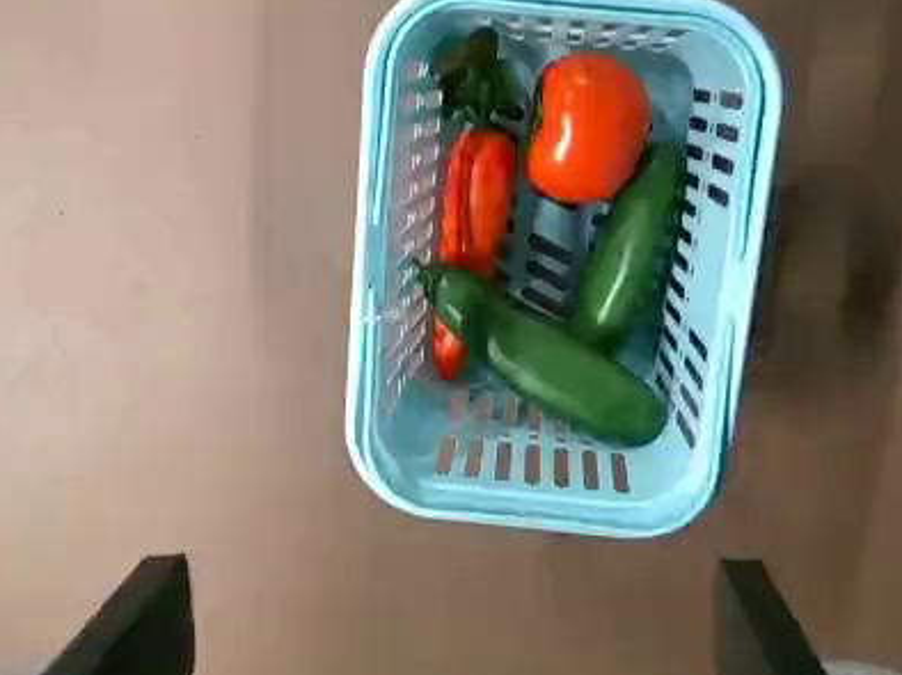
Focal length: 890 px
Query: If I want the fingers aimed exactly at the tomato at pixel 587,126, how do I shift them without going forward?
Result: 51 mm to the right, 86 mm up
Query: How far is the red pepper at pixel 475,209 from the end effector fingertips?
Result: 400 mm
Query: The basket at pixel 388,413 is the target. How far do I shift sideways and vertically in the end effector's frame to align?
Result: 60 mm to the left, 73 mm down
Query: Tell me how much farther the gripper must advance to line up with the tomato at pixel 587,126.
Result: 351 mm
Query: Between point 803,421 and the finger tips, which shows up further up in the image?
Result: point 803,421
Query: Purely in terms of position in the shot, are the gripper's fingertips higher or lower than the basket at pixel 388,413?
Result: lower
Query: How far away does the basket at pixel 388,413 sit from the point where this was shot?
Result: 496 mm
